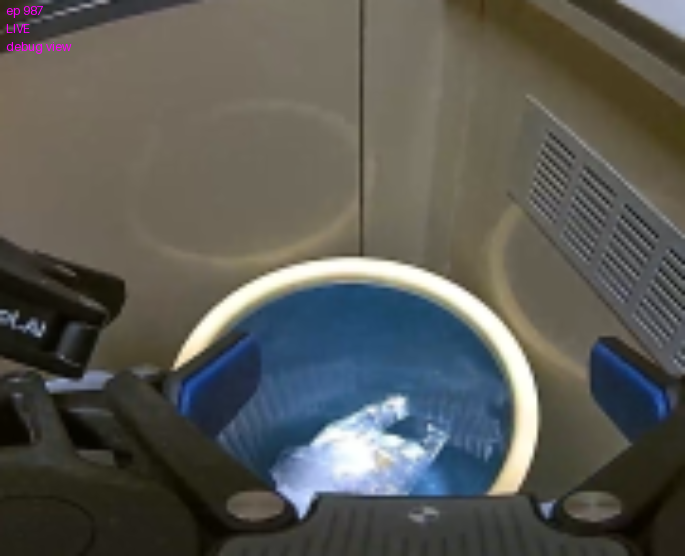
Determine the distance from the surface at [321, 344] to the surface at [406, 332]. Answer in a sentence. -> A straight line from the surface at [321, 344] to the surface at [406, 332] would be 9.2 cm long.
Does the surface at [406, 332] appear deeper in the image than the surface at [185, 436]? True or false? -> true
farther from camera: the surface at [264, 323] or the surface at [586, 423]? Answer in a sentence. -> Of the two, the surface at [264, 323] and the surface at [586, 423], the farther is the surface at [264, 323].
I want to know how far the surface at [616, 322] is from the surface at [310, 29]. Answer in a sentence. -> distance from the surface at [616, 322] to the surface at [310, 29] is roughly 28.5 cm
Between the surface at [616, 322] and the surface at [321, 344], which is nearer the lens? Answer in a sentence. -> Of the surface at [321, 344] and the surface at [616, 322], the lower depth value goes to the surface at [616, 322].
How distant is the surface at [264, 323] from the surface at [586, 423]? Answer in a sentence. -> The vector from the surface at [586, 423] to the surface at [264, 323] has a length of 29.6 cm.
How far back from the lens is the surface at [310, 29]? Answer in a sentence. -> Relative to the camera, the surface at [310, 29] sits at a depth of 37.0 cm.
